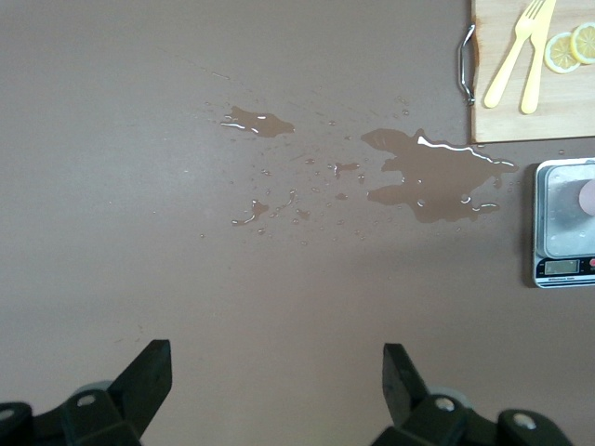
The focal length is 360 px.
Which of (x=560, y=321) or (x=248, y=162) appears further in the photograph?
(x=560, y=321)

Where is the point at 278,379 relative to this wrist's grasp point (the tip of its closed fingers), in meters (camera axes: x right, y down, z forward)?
(-0.028, 0.200, 0.454)

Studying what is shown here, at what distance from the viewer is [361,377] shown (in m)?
0.618

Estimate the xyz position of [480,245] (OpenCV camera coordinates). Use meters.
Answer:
(0.295, 0.031, 0.588)

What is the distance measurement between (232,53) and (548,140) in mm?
511

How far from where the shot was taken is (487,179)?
1.881ft

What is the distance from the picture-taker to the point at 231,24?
541mm

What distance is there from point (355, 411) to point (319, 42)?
61.2cm

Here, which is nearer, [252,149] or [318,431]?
[252,149]

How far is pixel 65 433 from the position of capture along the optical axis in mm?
94

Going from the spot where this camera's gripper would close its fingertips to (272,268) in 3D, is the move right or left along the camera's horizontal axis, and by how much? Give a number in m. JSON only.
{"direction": "left", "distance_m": 0.035}

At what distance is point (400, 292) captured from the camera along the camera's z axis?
598 millimetres

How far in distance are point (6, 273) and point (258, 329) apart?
1.404 feet

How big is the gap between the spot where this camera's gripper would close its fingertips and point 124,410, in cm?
6.8

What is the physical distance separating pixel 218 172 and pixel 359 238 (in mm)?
250

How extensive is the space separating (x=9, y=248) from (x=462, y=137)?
29.64 inches

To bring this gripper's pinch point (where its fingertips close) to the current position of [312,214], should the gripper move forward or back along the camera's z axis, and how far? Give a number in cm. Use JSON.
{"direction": "forward", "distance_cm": 41.6}

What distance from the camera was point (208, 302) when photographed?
0.599m

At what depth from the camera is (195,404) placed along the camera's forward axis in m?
0.624

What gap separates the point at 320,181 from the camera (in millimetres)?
573

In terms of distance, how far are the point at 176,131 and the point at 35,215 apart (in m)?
0.268

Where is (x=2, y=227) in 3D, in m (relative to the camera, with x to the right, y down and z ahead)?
(-0.484, 0.000, 0.580)

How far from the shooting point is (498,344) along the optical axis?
0.611m

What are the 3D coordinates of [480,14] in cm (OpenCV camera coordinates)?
(26.7, -31.6, 53.0)

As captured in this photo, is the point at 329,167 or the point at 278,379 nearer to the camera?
the point at 329,167
